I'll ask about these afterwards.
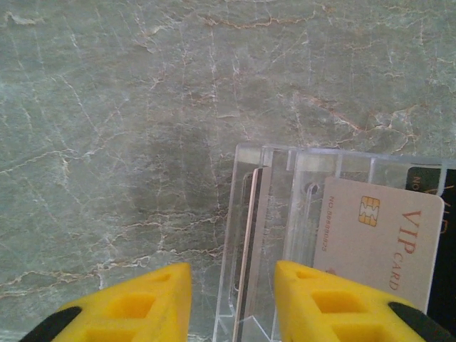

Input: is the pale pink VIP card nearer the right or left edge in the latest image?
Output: right
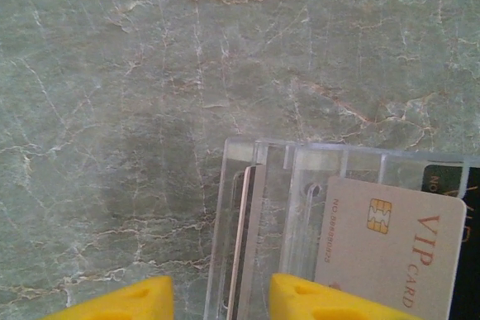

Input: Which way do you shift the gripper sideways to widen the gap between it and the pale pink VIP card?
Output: left
